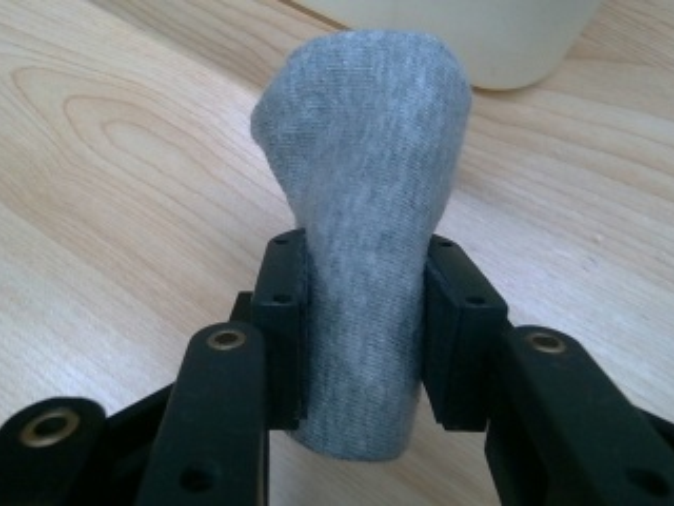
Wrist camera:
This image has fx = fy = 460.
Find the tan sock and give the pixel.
no tan sock in view
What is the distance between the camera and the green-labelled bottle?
not visible
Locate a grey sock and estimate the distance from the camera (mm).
365,235, 83 millimeters
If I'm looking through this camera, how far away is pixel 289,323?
about 73 millimeters
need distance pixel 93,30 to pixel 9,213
about 87 millimeters
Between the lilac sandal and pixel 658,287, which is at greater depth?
no lilac sandal in this image
